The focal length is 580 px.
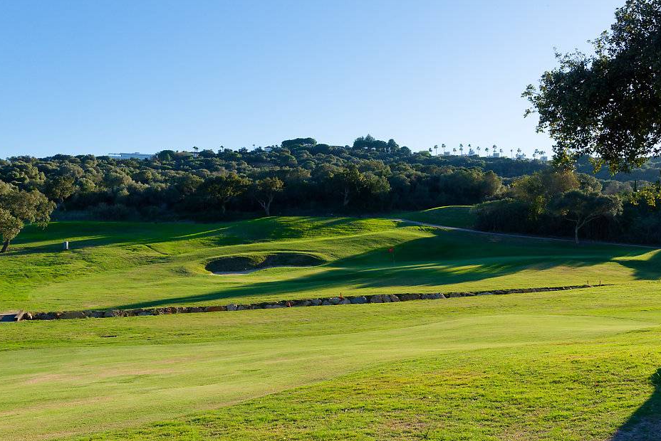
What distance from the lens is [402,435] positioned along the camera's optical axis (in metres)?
8.35

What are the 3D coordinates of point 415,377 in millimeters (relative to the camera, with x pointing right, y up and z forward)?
(1693, -3122, 11523)

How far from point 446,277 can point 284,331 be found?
18406mm

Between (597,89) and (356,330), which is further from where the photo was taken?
(356,330)

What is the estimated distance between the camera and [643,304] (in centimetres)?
2577

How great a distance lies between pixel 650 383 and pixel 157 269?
36416 mm

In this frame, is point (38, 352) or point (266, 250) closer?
point (38, 352)

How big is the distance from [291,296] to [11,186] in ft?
197

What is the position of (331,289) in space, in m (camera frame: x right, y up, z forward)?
(0.06, -3.96, 33.10)

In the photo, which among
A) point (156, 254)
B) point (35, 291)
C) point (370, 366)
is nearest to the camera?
point (370, 366)

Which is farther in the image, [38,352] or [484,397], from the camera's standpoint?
[38,352]

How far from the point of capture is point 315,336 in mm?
20685

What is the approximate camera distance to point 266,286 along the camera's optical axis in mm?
34842

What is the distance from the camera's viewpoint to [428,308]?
1039 inches

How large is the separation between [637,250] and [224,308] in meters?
43.4

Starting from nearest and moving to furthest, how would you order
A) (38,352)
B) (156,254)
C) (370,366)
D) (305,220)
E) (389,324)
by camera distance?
1. (370,366)
2. (38,352)
3. (389,324)
4. (156,254)
5. (305,220)

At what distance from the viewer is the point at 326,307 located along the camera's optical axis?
27.7 m

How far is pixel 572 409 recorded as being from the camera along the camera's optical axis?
893 centimetres

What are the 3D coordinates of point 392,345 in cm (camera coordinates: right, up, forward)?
(183, -368, 1705)

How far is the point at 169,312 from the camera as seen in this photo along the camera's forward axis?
2677 cm

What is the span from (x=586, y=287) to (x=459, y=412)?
92.4 feet

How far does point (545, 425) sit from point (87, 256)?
43.1 meters

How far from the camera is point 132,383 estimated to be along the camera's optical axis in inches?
533
